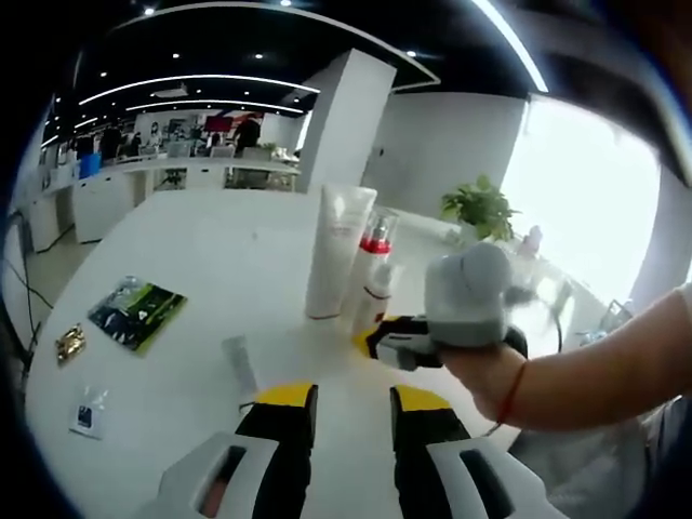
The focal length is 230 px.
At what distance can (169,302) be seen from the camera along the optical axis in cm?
23.9

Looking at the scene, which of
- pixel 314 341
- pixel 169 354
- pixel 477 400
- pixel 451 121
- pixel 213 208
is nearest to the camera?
pixel 477 400

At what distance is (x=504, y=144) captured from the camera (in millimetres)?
1710

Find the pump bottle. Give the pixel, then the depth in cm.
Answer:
[373, 284], 25.3 cm

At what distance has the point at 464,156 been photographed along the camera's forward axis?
6.903ft

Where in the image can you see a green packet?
(135,313)

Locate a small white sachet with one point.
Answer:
(89, 413)

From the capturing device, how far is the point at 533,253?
2.245ft

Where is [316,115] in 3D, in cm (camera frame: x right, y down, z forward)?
(-49.7, -210.2, 232.9)

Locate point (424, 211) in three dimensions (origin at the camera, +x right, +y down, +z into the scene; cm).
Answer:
(84.7, -84.1, 262.6)

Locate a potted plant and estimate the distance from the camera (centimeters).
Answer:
(479, 209), 86.5 centimeters

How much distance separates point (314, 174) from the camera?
246.2 centimetres

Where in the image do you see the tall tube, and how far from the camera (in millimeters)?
[336,250], 228 millimeters

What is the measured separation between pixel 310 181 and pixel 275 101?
313.4 centimetres

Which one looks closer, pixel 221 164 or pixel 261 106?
pixel 221 164

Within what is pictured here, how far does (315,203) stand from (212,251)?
0.595 m

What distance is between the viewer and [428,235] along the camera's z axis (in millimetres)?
976

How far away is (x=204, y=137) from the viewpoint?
293.8 centimetres

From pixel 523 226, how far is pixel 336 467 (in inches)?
97.40

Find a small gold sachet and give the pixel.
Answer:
[70,344]

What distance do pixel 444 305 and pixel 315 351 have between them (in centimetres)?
16.7

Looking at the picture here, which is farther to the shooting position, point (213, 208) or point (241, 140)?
point (241, 140)

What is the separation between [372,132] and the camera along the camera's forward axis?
2437 mm
